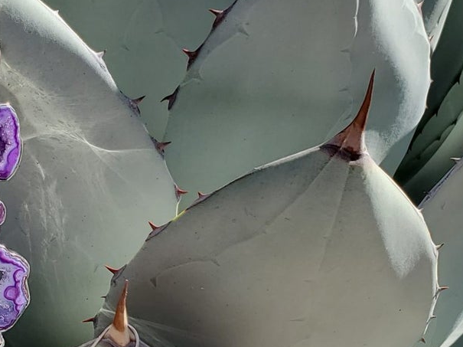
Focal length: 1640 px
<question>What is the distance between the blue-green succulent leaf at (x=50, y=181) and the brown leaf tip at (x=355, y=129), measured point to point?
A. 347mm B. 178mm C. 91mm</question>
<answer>C.</answer>
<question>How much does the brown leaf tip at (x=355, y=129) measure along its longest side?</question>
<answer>21mm</answer>
